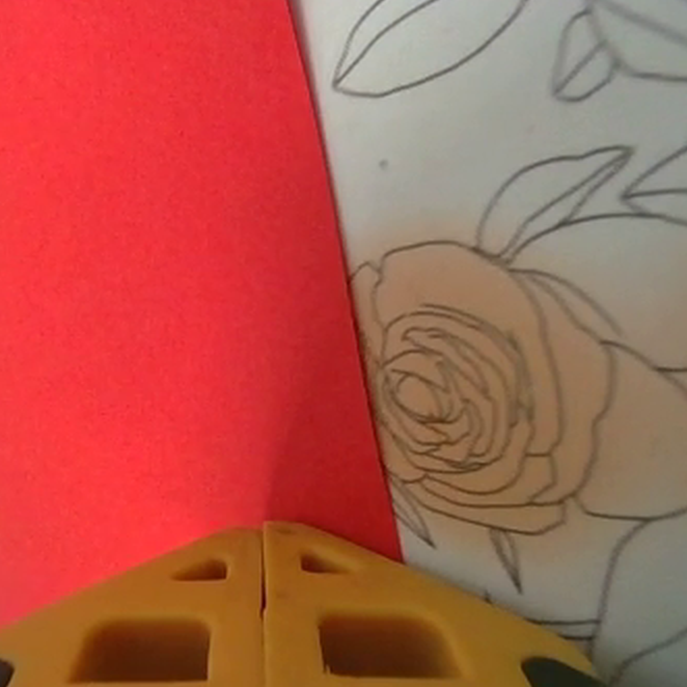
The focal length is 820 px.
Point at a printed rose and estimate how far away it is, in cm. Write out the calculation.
Pixel: (511, 411)
Edges: (519, 272), (562, 522)
Size in pixels = sqrt((562 - 519)^2 + (522 - 272)^2) = 254 px
True size ≈ 2.1 cm
Distance from the camera = focal length * true size / size in pixels = 820 * 2.1 / 254 = 6.8 cm
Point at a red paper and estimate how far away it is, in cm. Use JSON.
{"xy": [67, 42], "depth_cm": 9.5}
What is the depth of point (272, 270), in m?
0.081
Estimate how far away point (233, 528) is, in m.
0.089
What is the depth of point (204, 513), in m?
0.099
